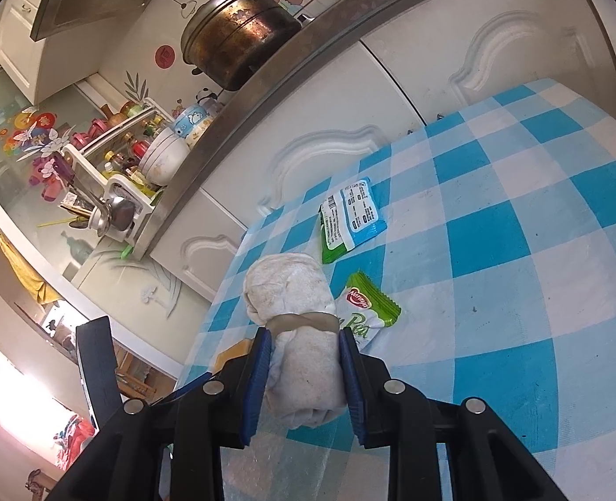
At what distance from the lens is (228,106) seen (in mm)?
361

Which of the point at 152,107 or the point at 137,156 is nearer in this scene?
the point at 137,156

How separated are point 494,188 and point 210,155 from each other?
1.412 ft

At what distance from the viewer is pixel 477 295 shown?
0.448 feet

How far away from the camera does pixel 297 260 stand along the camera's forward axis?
145mm

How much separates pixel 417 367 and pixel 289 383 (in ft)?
0.26

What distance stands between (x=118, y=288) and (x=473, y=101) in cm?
102.3

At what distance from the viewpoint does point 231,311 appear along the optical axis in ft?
1.17

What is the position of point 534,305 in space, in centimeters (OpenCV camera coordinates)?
(12.1, 2.7, 10.4)

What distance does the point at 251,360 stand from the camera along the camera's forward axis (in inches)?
3.53

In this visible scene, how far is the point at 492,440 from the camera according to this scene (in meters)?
0.05

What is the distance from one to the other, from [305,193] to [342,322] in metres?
0.33

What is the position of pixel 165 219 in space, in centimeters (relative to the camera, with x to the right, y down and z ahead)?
(-35.1, -8.0, 60.3)

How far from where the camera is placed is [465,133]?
25.1 cm

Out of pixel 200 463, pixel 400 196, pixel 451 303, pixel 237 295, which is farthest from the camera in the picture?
pixel 237 295

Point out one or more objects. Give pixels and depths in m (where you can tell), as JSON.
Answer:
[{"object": "rolled white cloth", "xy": [302, 329], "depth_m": 0.114}, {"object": "long packet", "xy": [350, 219], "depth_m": 0.271}, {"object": "large metal pot", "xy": [240, 34]}, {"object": "small wrapper", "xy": [368, 311], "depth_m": 0.166}]

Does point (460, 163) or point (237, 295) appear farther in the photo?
point (237, 295)

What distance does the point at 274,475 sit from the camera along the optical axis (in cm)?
13.7
